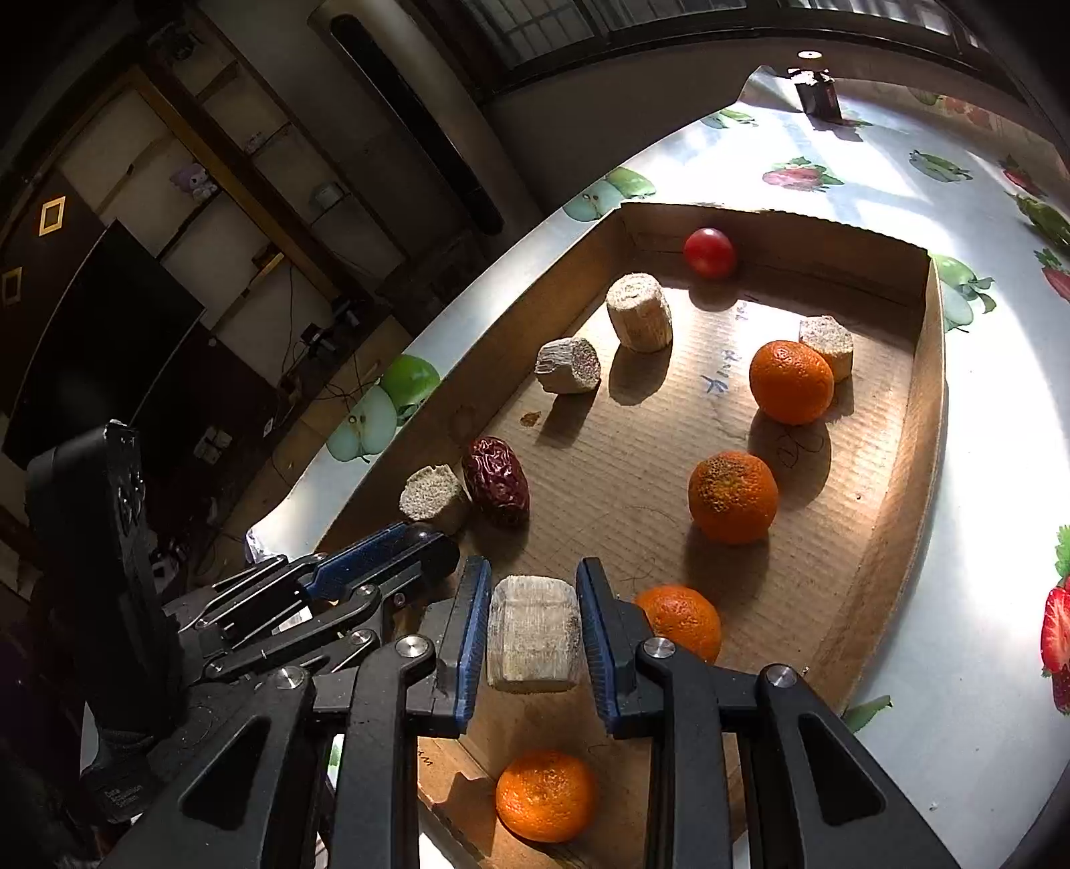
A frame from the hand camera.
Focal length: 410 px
width across the red date @ column 495, row 480 = 1 inch.
distance from camera to the tan chunk @ column 640, row 315 = 7 inches.
